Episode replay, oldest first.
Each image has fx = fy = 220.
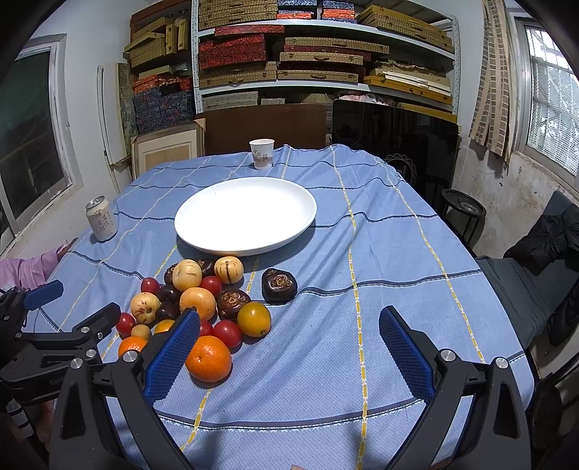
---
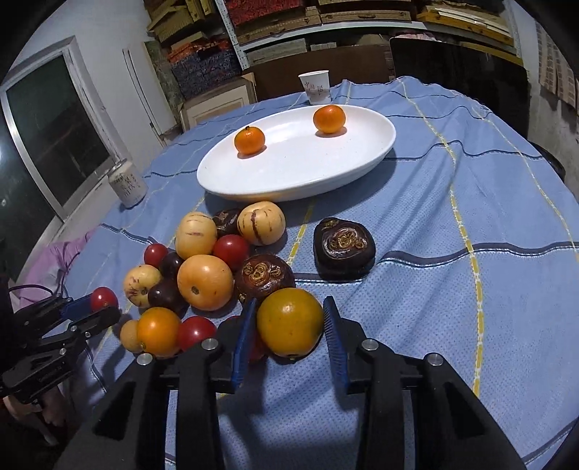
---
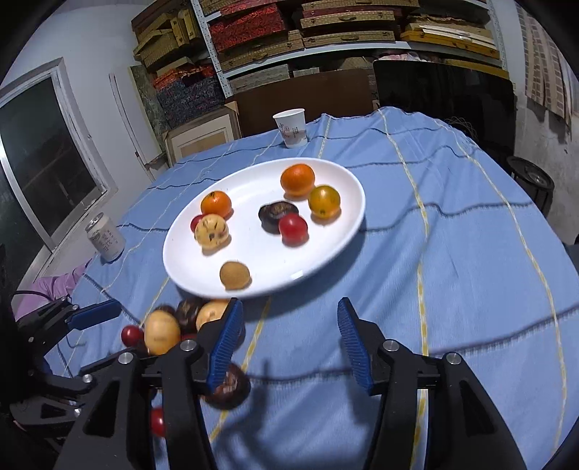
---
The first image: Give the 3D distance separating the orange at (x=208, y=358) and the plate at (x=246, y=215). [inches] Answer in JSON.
{"answer_in": 11.5}

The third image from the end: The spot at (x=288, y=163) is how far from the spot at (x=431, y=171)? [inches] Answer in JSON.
{"answer_in": 51.7}

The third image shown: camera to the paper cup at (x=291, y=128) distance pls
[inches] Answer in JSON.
{"answer_in": 17.6}

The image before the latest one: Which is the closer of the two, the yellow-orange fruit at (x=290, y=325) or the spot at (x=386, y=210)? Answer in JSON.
{"answer": "yellow-orange fruit at (x=290, y=325)"}

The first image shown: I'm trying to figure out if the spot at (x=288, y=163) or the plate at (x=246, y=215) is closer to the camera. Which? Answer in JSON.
{"answer": "plate at (x=246, y=215)"}

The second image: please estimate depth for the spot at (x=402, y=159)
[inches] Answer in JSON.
{"answer_in": 9.0}

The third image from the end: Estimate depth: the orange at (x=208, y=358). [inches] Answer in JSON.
{"answer_in": 6.8}

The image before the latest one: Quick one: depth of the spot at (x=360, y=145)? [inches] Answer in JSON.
{"answer_in": 10.0}

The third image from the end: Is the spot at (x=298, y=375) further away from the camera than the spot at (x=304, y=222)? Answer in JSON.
{"answer": false}

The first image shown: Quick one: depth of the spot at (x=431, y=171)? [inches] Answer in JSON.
{"answer_in": 54.0}

